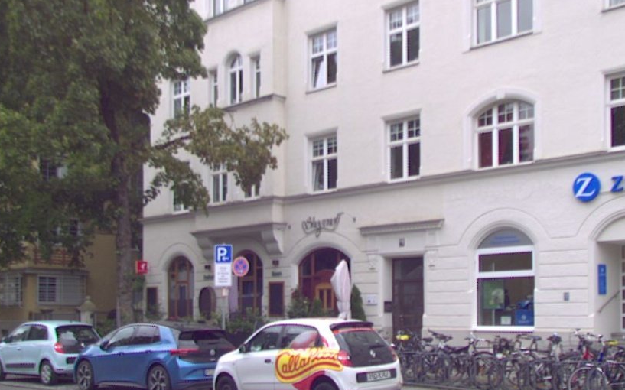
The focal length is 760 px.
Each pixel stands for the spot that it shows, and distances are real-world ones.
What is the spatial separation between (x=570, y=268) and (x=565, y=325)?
1449mm

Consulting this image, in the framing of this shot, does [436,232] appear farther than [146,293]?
No

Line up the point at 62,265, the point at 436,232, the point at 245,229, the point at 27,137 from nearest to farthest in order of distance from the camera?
the point at 27,137 < the point at 436,232 < the point at 245,229 < the point at 62,265

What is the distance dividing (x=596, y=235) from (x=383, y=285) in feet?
22.6

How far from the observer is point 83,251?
41.6m

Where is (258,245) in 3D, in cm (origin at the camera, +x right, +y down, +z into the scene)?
(-194, 181, 2773)

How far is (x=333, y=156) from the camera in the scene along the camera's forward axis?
30.0 m

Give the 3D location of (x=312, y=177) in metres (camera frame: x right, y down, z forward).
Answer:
(0.02, -0.55, 26.62)

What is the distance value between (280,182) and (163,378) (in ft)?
42.1

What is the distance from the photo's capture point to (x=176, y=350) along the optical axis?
14.8 meters

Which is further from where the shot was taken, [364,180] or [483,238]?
[364,180]

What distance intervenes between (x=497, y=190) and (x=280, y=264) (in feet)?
28.3

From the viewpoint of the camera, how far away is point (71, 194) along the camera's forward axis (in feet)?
70.3

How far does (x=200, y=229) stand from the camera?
2925 cm

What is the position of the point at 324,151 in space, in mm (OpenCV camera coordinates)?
(432, -1383, 26268)

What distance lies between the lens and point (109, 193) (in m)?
23.1

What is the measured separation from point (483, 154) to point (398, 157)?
382cm

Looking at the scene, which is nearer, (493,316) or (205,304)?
(493,316)

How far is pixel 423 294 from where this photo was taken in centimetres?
2261

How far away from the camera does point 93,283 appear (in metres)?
41.9

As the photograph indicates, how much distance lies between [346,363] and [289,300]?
14582mm

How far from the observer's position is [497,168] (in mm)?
21721

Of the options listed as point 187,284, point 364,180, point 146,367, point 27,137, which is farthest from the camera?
point 187,284
